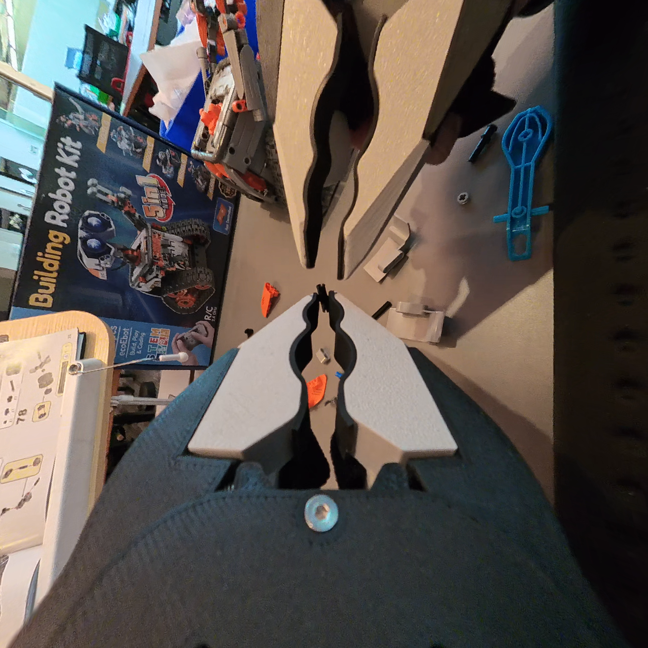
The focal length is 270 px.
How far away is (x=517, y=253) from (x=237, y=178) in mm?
250

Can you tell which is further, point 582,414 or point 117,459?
point 117,459

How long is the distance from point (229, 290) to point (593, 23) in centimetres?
43.4

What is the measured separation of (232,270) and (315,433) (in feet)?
0.972

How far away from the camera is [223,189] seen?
438mm

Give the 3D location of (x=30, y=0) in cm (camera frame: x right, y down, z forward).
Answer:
(-424.3, -467.6, 392.6)

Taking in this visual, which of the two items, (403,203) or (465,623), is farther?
(403,203)

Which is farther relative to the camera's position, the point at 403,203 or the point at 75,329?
the point at 75,329

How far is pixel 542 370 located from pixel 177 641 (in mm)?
194

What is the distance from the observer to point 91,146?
0.329m

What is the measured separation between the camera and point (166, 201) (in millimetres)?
384

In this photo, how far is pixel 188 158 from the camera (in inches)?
15.74

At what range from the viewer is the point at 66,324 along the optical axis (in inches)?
11.44

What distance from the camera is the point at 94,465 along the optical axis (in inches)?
9.46

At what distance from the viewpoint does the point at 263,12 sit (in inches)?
4.26

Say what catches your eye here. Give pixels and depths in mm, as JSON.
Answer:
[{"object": "shiny metal screw", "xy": [321, 512], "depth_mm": 52}, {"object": "glossy cardboard box", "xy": [115, 224], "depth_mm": 350}, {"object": "smooth grey table", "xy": [491, 315], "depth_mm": 183}]

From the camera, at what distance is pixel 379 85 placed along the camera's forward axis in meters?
0.099

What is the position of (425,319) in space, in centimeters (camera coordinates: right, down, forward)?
(7.9, -0.3, 21.3)
